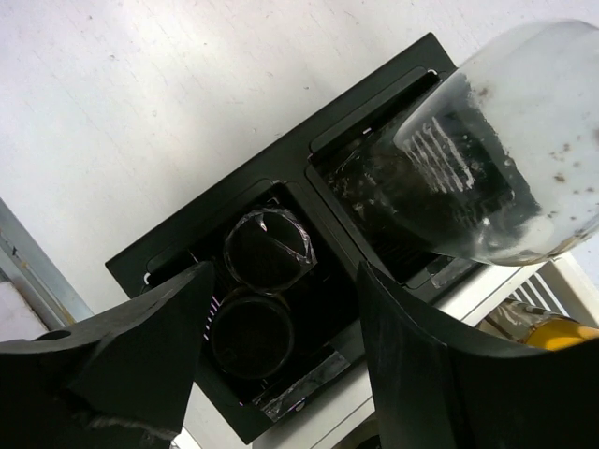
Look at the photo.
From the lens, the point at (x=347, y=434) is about 17.3 cm away.
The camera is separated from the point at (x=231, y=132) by 29.4 cm.
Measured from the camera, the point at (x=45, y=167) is 28.2 cm away.
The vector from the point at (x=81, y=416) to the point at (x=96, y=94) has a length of 28.8 cm.
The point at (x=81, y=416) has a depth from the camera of 6.4 cm.
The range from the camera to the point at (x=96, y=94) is 28.4 cm.
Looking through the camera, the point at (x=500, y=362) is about 4.6 cm away.
